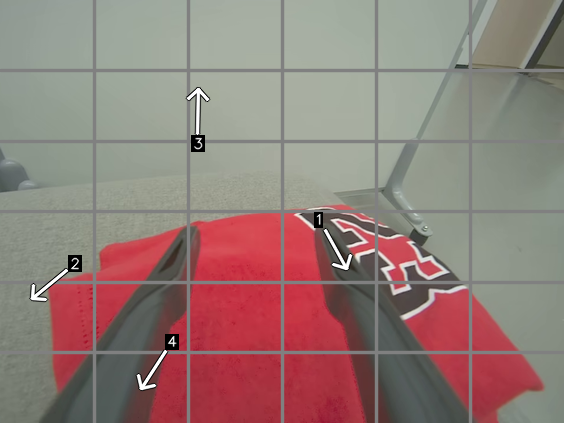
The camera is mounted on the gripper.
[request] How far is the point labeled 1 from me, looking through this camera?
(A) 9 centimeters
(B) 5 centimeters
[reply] (A) 9 centimeters
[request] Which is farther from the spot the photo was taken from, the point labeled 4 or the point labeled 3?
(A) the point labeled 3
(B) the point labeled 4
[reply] (A) the point labeled 3
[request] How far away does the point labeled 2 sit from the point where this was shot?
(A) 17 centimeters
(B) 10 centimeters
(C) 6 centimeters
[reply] (A) 17 centimeters
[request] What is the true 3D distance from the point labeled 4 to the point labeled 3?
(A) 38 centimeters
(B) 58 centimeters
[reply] (B) 58 centimeters
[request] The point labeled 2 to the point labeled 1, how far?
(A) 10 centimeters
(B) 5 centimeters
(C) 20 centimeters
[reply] (C) 20 centimeters
